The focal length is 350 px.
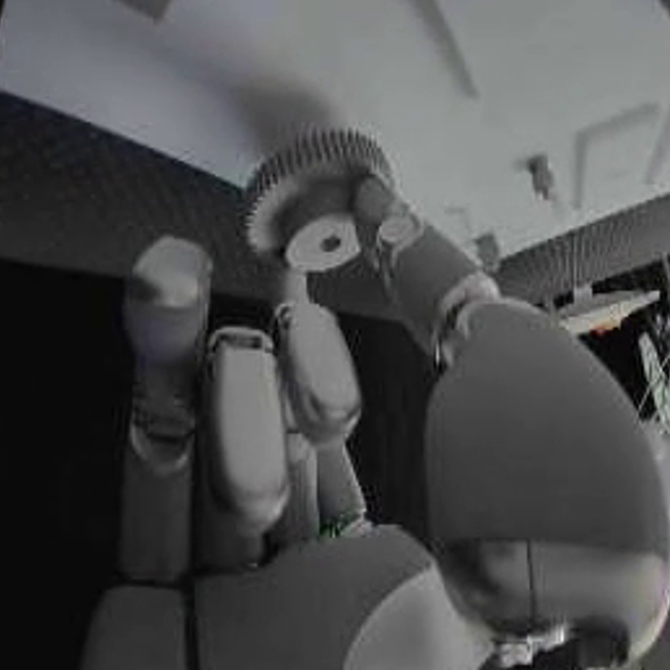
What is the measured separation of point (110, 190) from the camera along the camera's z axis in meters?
0.145

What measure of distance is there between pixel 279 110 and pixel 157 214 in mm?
89

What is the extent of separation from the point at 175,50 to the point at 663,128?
0.834 feet

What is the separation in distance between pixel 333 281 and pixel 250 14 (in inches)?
9.54

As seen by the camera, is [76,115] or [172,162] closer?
[76,115]

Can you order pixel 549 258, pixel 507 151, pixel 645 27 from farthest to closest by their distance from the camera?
1. pixel 549 258
2. pixel 507 151
3. pixel 645 27

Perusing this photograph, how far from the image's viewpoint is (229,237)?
209 millimetres

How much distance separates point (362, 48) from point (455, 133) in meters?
0.069

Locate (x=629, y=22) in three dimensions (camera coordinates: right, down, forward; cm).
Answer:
(10.7, -9.5, 7.9)

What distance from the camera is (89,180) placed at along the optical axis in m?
0.135

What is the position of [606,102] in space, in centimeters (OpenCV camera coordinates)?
(13.4, -9.5, 12.6)

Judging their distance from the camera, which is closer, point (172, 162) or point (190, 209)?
point (172, 162)

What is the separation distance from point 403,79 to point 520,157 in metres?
0.098

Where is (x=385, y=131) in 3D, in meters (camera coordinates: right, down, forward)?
(0.022, -0.073, 0.144)

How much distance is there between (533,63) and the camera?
0.105 meters

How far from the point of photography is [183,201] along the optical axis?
0.167 m

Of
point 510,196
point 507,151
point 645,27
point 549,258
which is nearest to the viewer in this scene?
point 645,27

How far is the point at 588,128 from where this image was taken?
14.7 centimetres

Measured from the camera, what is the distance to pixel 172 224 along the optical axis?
7.20 inches

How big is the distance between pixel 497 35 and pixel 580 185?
0.537 feet

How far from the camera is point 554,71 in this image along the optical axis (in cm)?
10.9

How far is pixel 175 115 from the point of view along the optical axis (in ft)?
0.374
